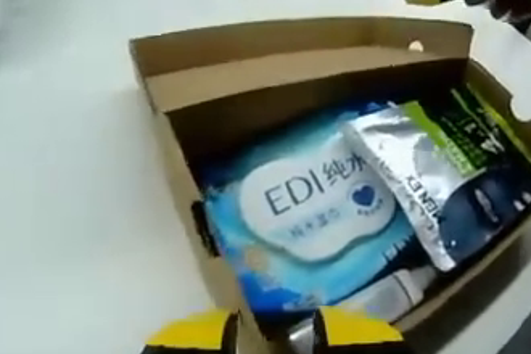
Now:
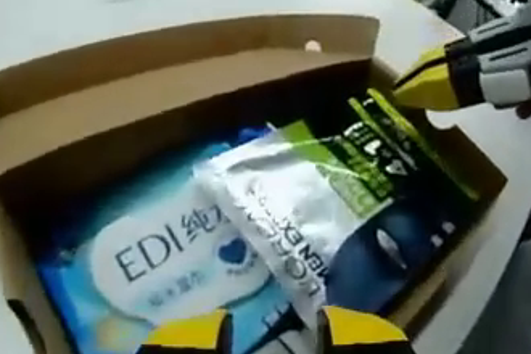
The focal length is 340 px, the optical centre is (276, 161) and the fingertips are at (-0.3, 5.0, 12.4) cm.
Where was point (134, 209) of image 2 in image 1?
[281, 156]
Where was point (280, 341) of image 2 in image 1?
[394, 277]
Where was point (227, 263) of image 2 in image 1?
[358, 204]
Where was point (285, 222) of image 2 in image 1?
[408, 174]
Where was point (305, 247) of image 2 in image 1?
[423, 193]
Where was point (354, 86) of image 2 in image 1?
[455, 79]
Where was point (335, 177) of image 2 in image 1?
[443, 146]
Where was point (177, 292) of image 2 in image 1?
[316, 225]
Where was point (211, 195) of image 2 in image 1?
[354, 147]
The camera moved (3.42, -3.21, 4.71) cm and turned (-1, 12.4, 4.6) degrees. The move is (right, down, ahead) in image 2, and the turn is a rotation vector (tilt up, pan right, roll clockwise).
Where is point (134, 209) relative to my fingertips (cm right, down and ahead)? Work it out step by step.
Match in image 1: (281, 156)
Lens distortion: too large to triangulate
Depth ≈ 17.7 cm
Right of the camera ≈ -7.9 cm
Down from the camera ≈ 2.7 cm
Offset = (right, down, depth) - fingertips = (-7.9, 2.7, 17.7) - (-0.3, 5.0, 12.4) = (-7.6, -2.3, 5.3) cm
Is that point where the fingertips would close? no
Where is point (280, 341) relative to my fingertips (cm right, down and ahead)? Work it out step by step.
Match in image 1: (394, 277)
Lens distortion: too large to triangulate
Depth ≈ 16.6 cm
Right of the camera ≈ 0.2 cm
Down from the camera ≈ 9.8 cm
Offset = (right, down, depth) - fingertips = (0.2, 9.8, 16.6) - (-0.3, 5.0, 12.4) = (0.5, 4.8, 4.2) cm
Is that point where the fingertips would close? no
